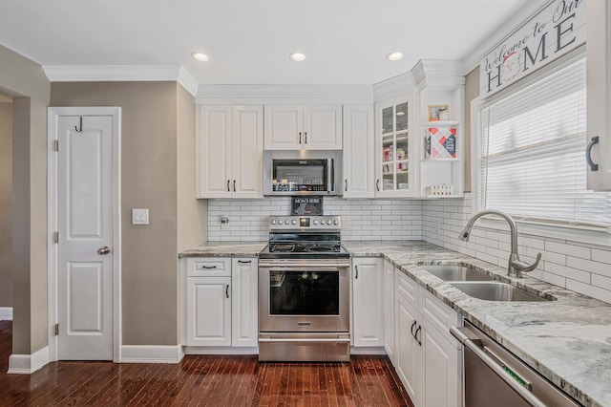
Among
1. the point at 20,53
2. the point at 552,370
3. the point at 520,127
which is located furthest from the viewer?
the point at 20,53

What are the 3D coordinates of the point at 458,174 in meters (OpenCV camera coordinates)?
(1.30, -0.25, 2.53)

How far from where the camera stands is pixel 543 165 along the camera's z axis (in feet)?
5.54

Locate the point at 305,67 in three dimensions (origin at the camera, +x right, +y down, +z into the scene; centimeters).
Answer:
(0, -115, 253)

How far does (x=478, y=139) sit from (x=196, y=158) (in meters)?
2.52

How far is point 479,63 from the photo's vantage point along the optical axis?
7.47 ft

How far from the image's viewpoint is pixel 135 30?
200cm

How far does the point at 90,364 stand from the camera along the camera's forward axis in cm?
252

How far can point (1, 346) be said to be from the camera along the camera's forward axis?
9.20 feet

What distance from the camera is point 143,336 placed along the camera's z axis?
8.40ft

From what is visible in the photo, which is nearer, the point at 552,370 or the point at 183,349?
the point at 552,370

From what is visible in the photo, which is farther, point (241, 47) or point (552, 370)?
point (241, 47)

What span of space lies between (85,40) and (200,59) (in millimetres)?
777

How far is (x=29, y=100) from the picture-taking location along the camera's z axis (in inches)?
95.3

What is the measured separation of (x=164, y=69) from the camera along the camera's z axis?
253cm

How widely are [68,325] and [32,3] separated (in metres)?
2.40

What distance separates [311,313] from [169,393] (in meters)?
1.19

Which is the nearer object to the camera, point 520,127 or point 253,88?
point 520,127

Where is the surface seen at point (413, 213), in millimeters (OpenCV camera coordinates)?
(1201, 111, 3318)

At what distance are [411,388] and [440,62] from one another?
2.44m

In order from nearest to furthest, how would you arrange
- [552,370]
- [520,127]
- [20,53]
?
[552,370] → [520,127] → [20,53]

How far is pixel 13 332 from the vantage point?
241 cm

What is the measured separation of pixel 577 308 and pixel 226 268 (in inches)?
90.3
